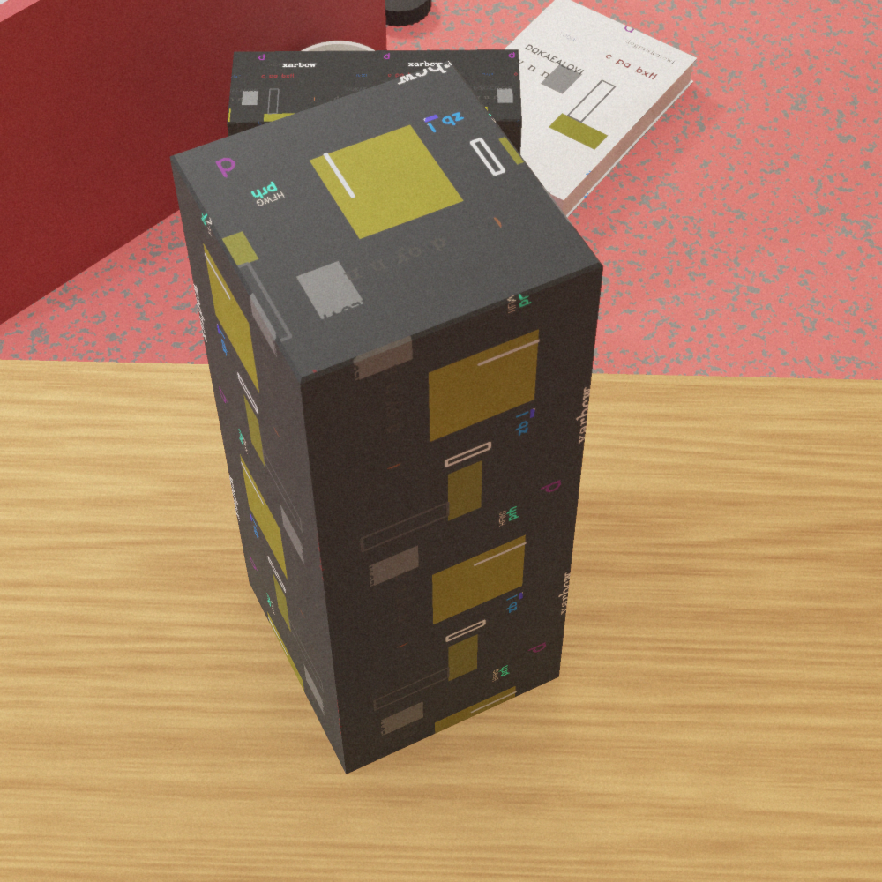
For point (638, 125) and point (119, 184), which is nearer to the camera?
point (119, 184)

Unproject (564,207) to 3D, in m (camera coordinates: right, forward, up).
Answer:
(0.085, 1.161, 0.160)

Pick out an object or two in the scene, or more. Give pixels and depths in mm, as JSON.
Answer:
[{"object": "box", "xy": [396, 399], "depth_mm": 359}]

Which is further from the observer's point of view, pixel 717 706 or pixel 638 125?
pixel 638 125

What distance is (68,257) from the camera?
1.12 metres

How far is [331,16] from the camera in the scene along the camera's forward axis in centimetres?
116.7

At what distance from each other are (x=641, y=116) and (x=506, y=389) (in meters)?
0.86

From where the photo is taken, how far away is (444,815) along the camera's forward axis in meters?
0.48

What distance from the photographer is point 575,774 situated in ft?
1.60

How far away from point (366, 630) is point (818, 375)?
715 mm

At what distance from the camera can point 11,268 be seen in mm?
1091

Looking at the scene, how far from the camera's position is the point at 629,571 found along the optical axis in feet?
1.73

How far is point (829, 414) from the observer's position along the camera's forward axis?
0.56 meters

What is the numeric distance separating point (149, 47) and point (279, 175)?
0.73 meters

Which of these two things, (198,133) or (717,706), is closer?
(717,706)

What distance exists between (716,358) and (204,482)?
23.93 inches

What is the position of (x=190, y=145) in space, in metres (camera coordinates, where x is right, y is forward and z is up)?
(-0.169, 1.144, 0.199)

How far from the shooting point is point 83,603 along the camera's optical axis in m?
0.52
